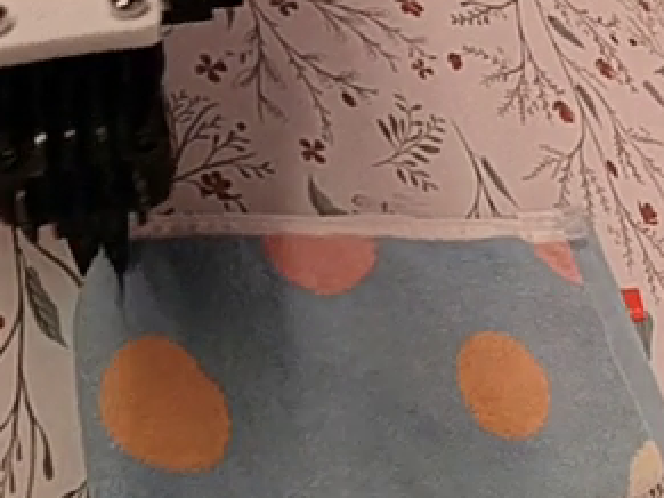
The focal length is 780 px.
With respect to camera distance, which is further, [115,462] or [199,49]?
[199,49]

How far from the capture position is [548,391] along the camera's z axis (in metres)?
0.30

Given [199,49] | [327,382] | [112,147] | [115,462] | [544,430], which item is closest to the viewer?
[112,147]

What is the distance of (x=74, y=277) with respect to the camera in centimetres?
24.7

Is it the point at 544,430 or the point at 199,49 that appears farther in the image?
the point at 199,49

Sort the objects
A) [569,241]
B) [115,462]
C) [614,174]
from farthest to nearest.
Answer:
[614,174], [569,241], [115,462]

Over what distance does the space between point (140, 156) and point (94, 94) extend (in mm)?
13

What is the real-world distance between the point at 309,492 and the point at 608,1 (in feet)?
1.42

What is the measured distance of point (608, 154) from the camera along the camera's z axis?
16.74 inches

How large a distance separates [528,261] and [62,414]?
0.649 feet

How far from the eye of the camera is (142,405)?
22.2 centimetres

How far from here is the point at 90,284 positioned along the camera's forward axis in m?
0.23

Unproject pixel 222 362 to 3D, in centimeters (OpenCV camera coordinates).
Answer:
(-3.5, 3.6, 24.3)

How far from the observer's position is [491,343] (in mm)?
297

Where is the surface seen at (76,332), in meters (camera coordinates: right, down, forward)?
(-0.078, 0.025, 0.227)

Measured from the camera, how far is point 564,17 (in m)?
0.47

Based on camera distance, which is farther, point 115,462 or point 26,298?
point 26,298

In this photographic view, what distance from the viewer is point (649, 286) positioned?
0.39 meters

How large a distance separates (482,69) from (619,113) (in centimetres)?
10.9

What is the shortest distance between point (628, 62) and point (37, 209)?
1.489ft

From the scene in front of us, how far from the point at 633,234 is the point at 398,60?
0.16 metres

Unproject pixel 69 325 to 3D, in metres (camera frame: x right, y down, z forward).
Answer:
(-0.084, 0.024, 0.238)

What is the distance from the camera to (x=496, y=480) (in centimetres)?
26.9
